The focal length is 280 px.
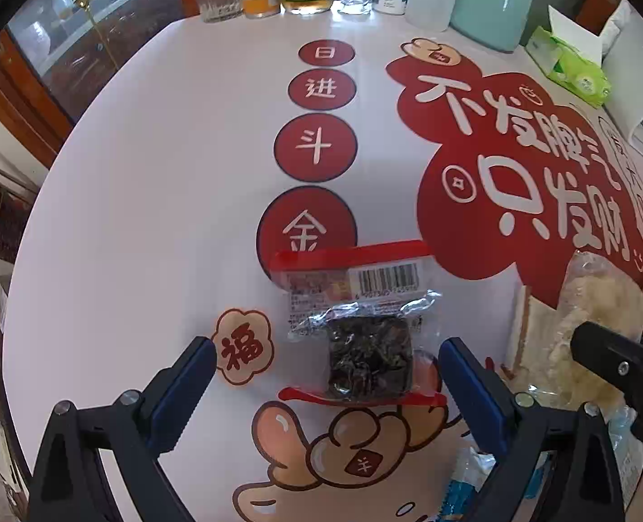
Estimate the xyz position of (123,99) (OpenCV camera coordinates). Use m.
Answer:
(-0.220, -0.179, 0.209)

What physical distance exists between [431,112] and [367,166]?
8.5cm

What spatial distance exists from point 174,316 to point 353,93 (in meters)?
0.202

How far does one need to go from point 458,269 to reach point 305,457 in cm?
13.0

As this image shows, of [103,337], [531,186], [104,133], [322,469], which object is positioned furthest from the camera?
[104,133]

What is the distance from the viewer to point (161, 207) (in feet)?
0.523

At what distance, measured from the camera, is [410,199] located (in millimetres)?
157

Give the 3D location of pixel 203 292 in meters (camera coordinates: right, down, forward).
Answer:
(-0.064, 0.017, 0.141)

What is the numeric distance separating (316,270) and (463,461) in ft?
0.441

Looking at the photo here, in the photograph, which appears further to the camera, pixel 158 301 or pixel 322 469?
pixel 158 301

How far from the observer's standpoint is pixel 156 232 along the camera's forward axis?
0.503 feet

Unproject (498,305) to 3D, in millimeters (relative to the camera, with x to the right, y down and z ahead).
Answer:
(102, 25, 135)

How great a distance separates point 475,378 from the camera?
0.076 m

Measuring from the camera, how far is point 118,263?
5.79 inches

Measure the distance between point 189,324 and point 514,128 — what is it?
292 millimetres

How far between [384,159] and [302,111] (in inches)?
2.86

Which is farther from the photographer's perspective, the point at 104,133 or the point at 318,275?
the point at 104,133

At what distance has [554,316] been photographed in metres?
0.120

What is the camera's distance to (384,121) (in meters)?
0.180

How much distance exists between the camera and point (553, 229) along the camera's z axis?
151 millimetres

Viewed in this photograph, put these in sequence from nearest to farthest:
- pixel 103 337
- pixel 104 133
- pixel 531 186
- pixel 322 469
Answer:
pixel 322 469 < pixel 103 337 < pixel 531 186 < pixel 104 133

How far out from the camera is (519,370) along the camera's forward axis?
111 mm
